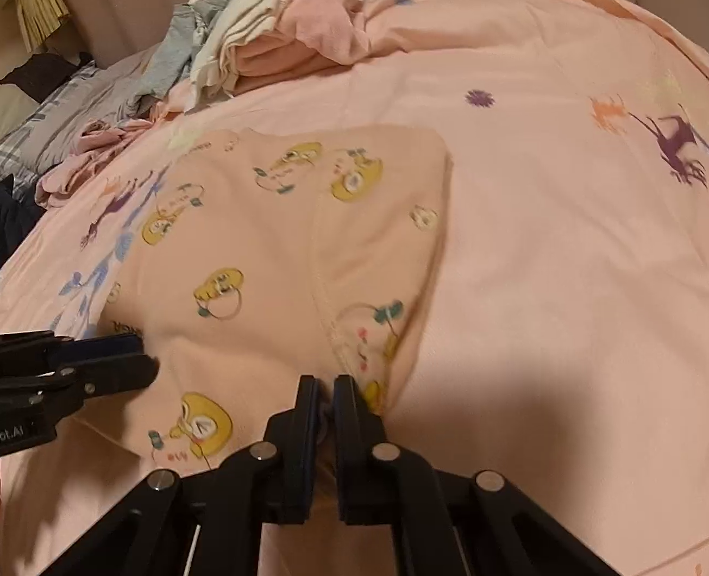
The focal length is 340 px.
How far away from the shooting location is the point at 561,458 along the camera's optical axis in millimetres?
93

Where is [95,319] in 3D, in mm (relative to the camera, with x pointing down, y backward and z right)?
(22, -200, -199)

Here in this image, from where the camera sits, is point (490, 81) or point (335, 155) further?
point (490, 81)

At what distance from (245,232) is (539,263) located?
14.4 cm

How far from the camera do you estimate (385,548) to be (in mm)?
91

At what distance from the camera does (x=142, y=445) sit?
11.9 cm

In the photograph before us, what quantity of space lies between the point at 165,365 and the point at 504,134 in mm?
257

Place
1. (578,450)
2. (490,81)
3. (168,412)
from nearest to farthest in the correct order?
(578,450) → (168,412) → (490,81)

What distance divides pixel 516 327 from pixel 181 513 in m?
0.134

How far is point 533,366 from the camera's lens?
11.7 cm

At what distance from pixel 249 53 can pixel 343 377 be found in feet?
1.424

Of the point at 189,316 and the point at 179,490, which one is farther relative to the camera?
the point at 189,316

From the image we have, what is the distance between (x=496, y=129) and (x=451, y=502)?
0.239m

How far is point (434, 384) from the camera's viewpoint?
0.123 meters

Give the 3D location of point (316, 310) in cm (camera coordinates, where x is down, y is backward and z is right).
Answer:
(0.9, -12.7, -1.5)

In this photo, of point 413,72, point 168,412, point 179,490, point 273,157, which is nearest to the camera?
point 179,490

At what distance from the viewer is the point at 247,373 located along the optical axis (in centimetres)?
12.5

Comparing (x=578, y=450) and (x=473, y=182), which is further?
(x=473, y=182)

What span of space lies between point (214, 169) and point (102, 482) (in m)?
0.212

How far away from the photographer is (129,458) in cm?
12.8

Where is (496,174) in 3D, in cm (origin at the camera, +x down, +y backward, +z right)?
(-7.0, -18.3, 8.7)

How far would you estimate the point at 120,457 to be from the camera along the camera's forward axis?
129 mm

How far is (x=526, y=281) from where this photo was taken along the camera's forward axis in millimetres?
139
